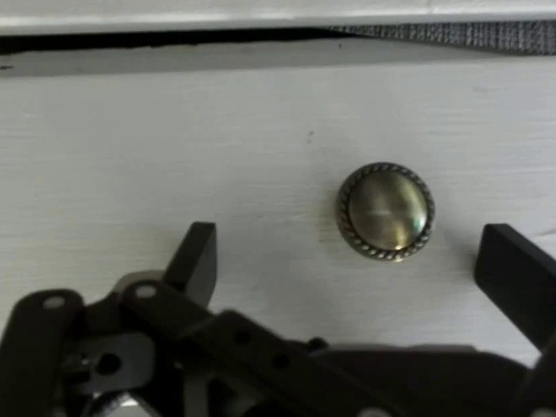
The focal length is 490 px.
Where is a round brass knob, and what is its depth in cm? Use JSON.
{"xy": [386, 212], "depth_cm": 15.2}
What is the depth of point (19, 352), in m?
0.090
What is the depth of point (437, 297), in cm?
16.0
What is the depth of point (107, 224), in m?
0.160
